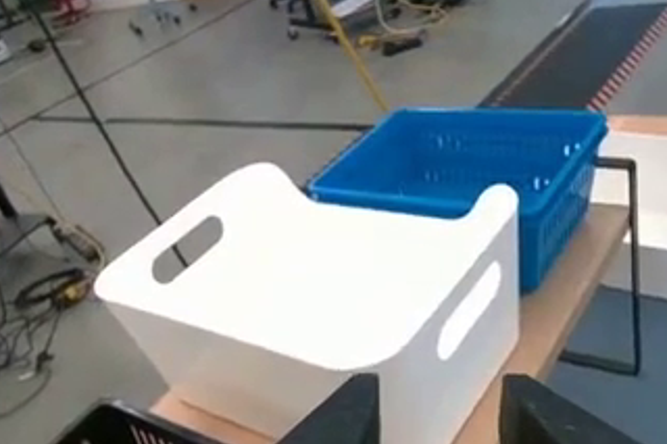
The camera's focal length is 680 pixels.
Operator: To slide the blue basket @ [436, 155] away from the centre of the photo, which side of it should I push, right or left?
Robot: Left.
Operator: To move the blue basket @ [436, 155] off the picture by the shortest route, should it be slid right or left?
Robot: Right.
